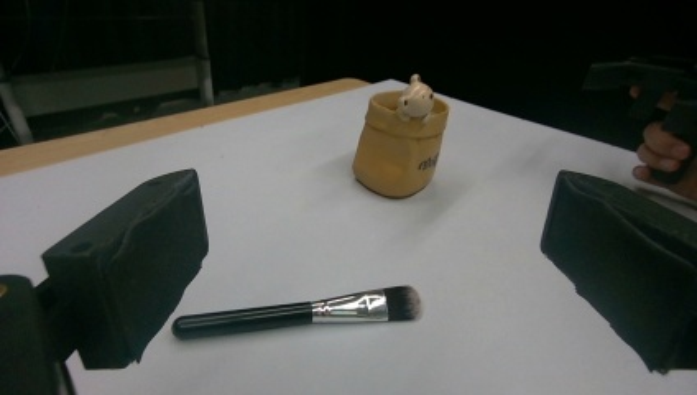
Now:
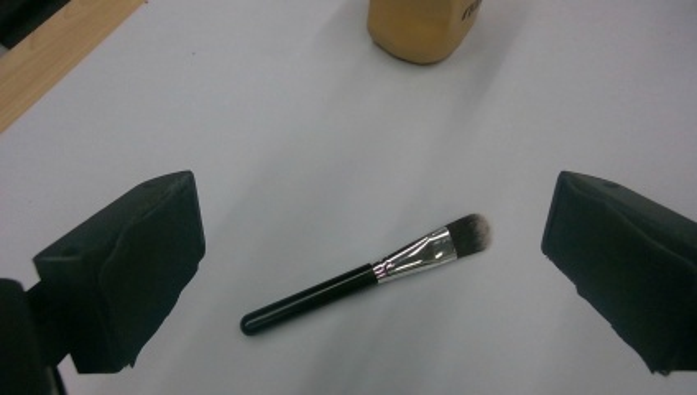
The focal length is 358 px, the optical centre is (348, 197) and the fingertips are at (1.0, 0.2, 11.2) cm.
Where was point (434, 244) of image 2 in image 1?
[369, 301]
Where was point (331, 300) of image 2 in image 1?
[265, 324]
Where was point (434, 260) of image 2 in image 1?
[367, 315]
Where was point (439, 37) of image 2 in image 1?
[402, 177]
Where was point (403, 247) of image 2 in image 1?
[342, 296]
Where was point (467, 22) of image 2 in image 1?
[424, 173]
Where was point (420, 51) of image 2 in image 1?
[387, 185]
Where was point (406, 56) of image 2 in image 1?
[378, 189]
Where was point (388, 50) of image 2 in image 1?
[365, 183]
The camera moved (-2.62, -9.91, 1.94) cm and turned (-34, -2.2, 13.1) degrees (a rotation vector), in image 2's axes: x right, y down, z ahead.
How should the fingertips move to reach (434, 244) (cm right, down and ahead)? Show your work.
Same point in image 1: (369, 301)
Lens distortion: small
Without the rotation = (369, 301) rotated by (34, 2.2, -13.1) degrees = (382, 74)
Parallax in y = 74 - 244 = -170 px
Pixels from centre = 74 - 197 = -123 px
Depth = (focal length * move down - pixels from centre * move ahead) / parallax = (358 * (-9.91) - (-123) * 1.94) / (-170) = (-3547.78 - (-238.62)) / (-170) = -3309.16 / (-170) = 19.5 cm
Right of the camera = (x - centre x) * depth / focal length = (434 - 348) * 19.5 / 358 = 4.7 cm
Down from the camera = (y - centre y) * depth / focal length = (244 - 197) * 19.5 / 358 = 2.6 cm
From the fingertips = (right, down, depth) - fingertips = (4.7, 2.6, 19.5) - (1.0, 0.2, 11.2) = (3.7, 2.4, 8.3) cm
Would closing now pinch that exact spot? no
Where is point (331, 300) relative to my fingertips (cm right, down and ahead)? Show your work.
Same point in image 1: (265, 324)
Lens distortion: small
Without the rotation = (265, 324) rotated by (34, 2.2, -13.1) degrees = (288, 120)
Parallax in y = 120 - 300 = -180 px
Pixels from centre = 120 - 197 = -77 px
Depth = (focal length * move down - pixels from centre * move ahead) / parallax = (358 * (-9.91) - (-77) * 1.94) / (-180) = (-3547.78 - (-149.38)) / (-180) = -3398.4 / (-180) = 18.9 cm
Right of the camera = (x - centre x) * depth / focal length = (331 - 348) * 18.9 / 358 = -0.9 cm
Down from the camera = (y - centre y) * depth / focal length = (300 - 197) * 18.9 / 358 = 5.4 cm
From the fingertips = (right, down, depth) - fingertips = (-0.9, 5.4, 18.9) - (1.0, 0.2, 11.2) = (-1.9, 5.2, 7.7) cm
Would closing now pinch that exact spot? no
